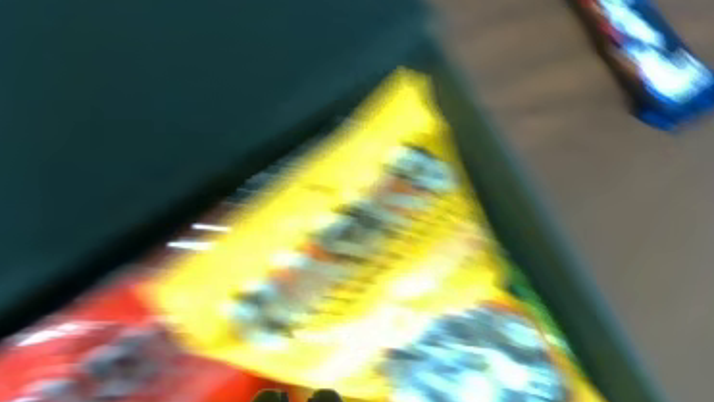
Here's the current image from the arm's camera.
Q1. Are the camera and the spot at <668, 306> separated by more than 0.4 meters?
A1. no

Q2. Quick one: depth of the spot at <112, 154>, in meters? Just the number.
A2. 0.172

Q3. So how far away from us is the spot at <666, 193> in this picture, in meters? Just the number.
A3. 0.299

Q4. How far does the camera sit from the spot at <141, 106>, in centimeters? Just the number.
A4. 17.9

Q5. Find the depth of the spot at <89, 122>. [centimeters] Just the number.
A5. 17.7

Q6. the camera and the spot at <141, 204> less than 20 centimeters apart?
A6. yes

